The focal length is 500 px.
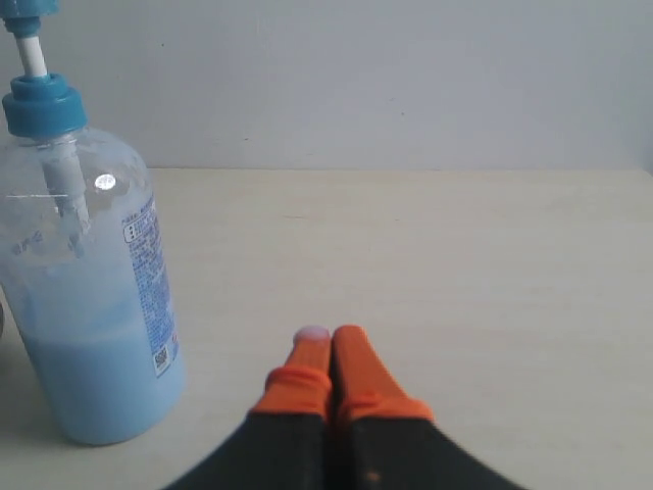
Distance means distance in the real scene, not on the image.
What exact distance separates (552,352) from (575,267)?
0.14m

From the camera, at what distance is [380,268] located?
498 mm

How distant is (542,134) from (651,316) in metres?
0.31

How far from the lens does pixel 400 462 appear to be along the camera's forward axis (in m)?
0.07

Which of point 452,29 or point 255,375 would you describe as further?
point 452,29

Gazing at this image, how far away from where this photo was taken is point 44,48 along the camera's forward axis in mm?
641

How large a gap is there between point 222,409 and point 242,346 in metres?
0.06

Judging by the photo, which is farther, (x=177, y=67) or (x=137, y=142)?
(x=137, y=142)

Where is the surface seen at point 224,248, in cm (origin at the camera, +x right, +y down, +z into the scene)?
(-10.6, 2.4, 53.1)

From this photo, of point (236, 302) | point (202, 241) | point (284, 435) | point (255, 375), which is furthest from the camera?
point (202, 241)

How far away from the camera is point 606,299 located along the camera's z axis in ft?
1.49

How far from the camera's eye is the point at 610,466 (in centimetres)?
31.3

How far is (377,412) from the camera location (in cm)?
8.0

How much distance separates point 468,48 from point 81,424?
56.4 centimetres

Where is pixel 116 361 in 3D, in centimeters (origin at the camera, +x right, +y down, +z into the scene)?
(-12.1, 7.9, 29.5)

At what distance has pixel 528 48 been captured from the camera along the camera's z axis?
62.0cm

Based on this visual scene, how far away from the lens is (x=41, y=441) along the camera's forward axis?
0.33 meters
